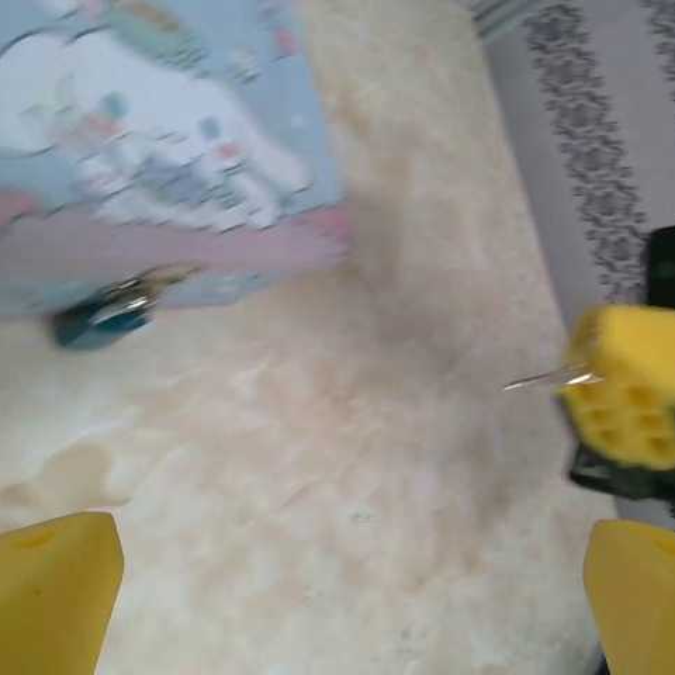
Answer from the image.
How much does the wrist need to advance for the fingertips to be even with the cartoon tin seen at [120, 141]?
96 millimetres
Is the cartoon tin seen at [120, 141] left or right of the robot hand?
left
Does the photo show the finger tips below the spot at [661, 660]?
no
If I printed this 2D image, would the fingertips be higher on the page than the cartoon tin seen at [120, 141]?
no
